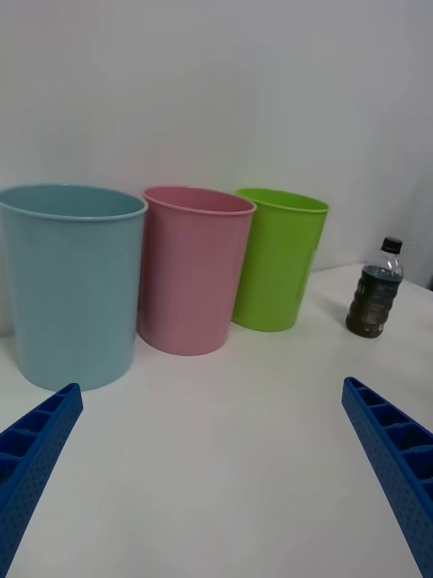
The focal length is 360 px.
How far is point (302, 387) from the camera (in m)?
0.489
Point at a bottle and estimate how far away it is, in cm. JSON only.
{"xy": [373, 289], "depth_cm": 60.9}
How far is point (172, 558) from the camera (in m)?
0.270
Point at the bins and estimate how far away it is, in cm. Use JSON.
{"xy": [191, 267], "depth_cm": 45.8}
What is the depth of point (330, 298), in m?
0.786
